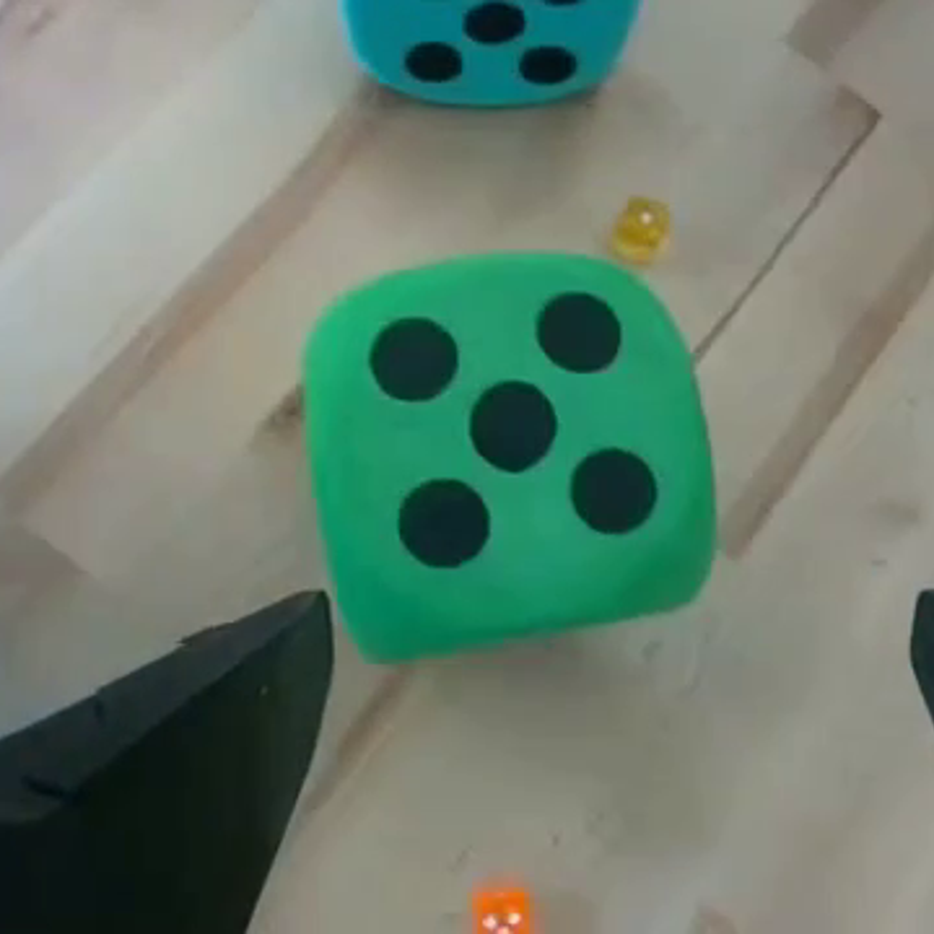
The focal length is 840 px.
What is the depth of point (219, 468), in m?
0.23
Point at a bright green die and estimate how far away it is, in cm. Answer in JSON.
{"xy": [512, 455], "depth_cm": 16.1}
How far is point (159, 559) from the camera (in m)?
0.23
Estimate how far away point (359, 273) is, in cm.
24.8
